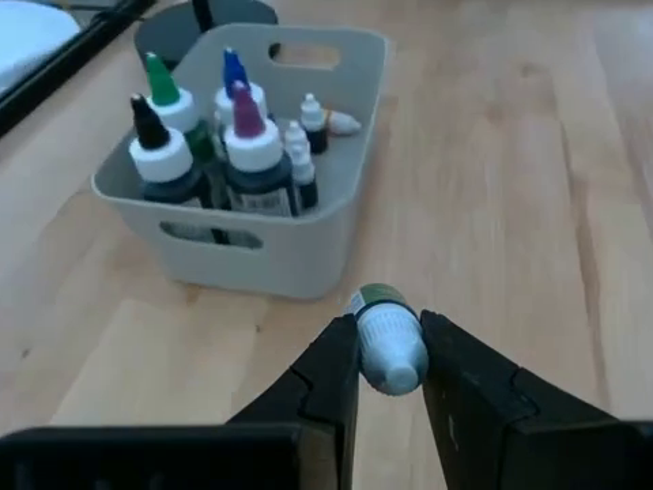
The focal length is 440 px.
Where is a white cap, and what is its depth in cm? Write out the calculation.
Position in the image: (163, 164)
Opposite edges: (135, 164), (187, 149)
Size in the image = sqrt((187 - 135)**2 + (164 - 149)**2) = 54 px
Physical size ~ 2.6 cm
Distance = focal length * physical size / size in the image = 440 * 2.6 / 54 = 21.2 cm
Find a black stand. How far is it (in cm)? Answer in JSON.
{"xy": [169, 33], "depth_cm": 45.7}
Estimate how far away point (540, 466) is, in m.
0.051
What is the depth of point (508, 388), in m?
0.066
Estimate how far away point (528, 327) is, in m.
0.256
